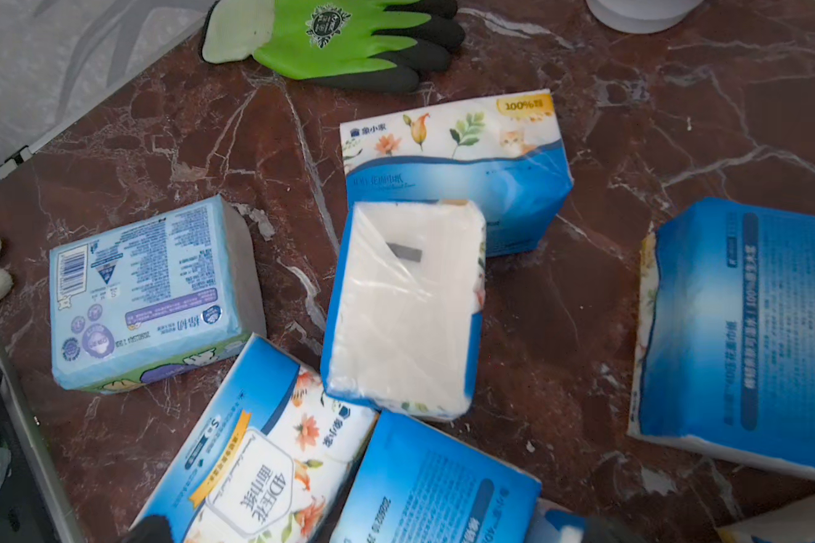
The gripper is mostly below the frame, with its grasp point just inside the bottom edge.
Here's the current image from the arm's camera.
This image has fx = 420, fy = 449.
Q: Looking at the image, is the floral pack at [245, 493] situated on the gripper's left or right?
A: Looks like left.
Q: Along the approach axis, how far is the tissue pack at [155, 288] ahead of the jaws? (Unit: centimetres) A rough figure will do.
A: Still 19 cm.
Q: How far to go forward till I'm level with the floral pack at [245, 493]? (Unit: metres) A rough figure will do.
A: 0.09 m or so.
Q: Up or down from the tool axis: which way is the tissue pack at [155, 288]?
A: In the tool frame, the vertical direction toward the tissue pack at [155, 288] is down.
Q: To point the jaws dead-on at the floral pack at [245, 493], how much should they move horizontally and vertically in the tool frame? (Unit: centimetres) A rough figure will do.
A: The in-plane displacement from the gripper axis to the floral pack at [245, 493] amounts to 7 cm to the left and 10 cm down.
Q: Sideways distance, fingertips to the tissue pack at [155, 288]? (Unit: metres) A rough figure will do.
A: For the tissue pack at [155, 288]: 0.15 m to the left.
